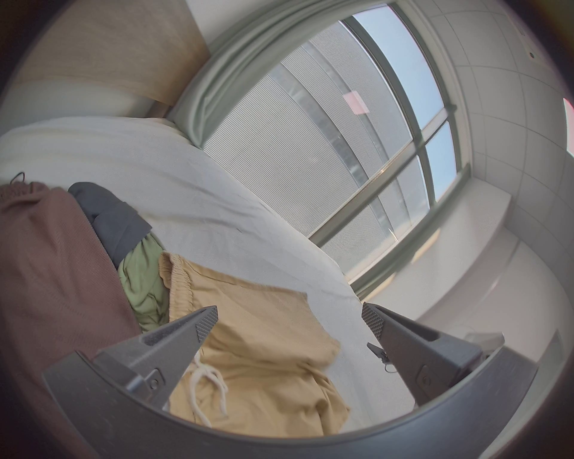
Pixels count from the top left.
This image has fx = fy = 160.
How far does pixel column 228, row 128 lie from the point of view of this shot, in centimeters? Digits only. 90.9
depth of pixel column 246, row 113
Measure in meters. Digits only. 0.890
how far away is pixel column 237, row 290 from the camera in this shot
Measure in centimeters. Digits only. 32.0
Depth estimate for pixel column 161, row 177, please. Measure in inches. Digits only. 13.8
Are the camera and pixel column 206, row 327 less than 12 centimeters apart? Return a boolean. True
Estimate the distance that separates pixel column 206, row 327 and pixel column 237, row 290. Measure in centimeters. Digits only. 26.3
